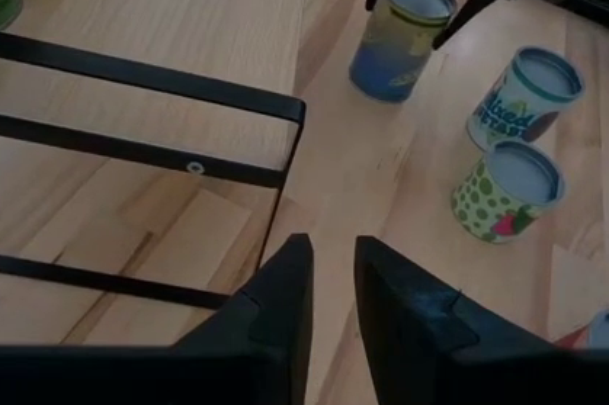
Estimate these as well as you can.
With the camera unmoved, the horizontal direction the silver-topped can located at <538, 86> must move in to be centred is left.
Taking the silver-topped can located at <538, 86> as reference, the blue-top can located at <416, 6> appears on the left side in the photo.
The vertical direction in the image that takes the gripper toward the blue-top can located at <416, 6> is up.
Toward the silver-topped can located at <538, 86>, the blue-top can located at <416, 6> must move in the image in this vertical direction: down.
